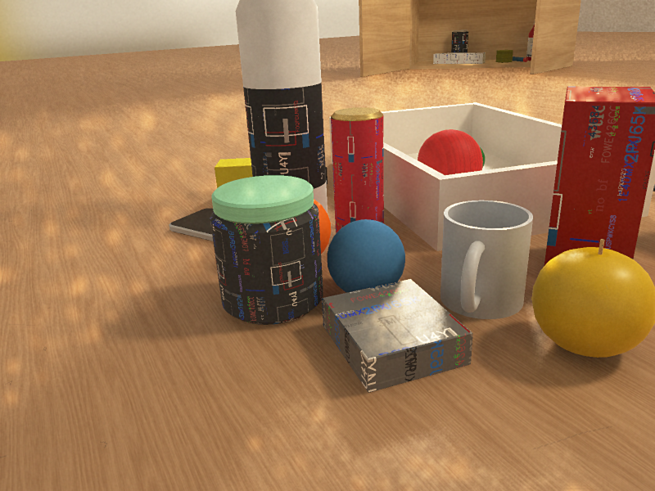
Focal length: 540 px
(1) What's the camera depth reading for the box @ (x=395, y=334) in metres?
Solution: 0.362
(2) How much depth separates the mug @ (x=494, y=261) from the spot at (x=385, y=189) in metres?
Solution: 0.258
(3) What is the distance between the camera and the jar @ (x=267, y=248) in metres?
Solution: 0.398
(4) Q: distance between the mug @ (x=494, y=261) and the box @ (x=395, y=334) in metres?
Solution: 0.101
